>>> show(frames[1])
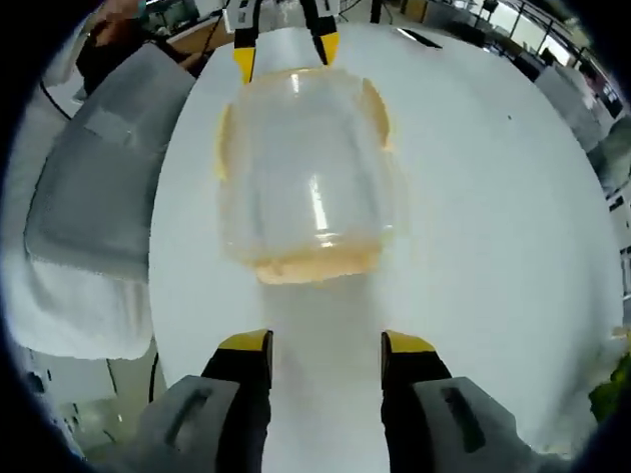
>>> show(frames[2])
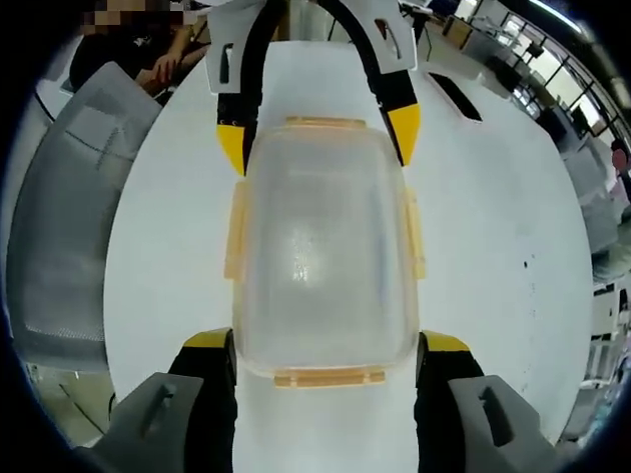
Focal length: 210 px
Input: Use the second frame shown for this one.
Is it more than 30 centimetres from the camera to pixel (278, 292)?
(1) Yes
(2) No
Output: (2) No
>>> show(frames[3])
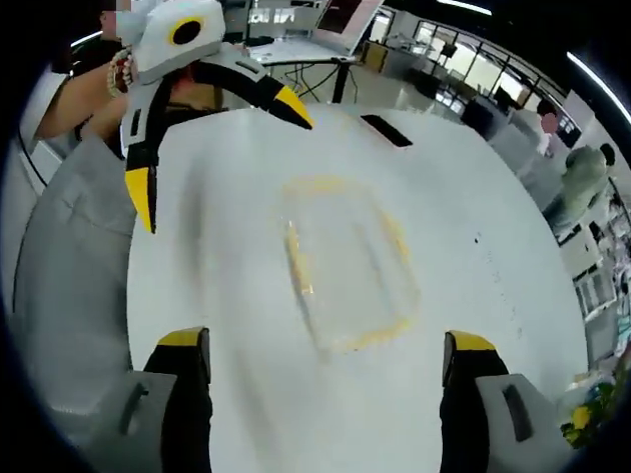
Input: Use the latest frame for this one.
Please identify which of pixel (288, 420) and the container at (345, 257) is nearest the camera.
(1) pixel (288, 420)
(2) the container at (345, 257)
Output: (1) pixel (288, 420)
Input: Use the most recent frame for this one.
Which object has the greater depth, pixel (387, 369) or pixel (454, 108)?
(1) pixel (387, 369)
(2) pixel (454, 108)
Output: (2) pixel (454, 108)
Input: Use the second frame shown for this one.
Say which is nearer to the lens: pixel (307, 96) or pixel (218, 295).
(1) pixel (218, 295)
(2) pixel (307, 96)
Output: (1) pixel (218, 295)
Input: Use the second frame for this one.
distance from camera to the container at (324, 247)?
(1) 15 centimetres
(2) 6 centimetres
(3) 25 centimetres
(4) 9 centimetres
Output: (1) 15 centimetres
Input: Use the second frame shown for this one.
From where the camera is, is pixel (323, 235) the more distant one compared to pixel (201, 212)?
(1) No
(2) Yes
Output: (1) No
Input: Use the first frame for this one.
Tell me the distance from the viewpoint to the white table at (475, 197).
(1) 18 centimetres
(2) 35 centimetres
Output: (1) 18 centimetres
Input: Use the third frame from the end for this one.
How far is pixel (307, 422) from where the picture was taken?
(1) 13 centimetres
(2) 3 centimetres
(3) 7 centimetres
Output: (1) 13 centimetres
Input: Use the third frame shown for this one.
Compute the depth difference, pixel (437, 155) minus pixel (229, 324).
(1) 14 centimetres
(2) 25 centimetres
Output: (2) 25 centimetres
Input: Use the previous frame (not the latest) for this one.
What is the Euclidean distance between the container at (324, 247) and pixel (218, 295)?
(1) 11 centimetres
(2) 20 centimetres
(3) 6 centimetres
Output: (1) 11 centimetres
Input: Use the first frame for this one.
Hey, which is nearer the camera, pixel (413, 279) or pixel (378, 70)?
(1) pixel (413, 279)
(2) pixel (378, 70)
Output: (1) pixel (413, 279)
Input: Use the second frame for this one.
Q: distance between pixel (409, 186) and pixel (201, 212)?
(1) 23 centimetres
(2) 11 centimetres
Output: (1) 23 centimetres
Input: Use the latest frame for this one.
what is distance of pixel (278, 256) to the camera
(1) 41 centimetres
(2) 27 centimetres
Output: (2) 27 centimetres
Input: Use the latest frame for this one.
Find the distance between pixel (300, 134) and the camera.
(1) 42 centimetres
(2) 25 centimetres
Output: (1) 42 centimetres
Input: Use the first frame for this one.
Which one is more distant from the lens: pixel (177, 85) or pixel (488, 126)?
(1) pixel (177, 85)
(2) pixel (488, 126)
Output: (1) pixel (177, 85)
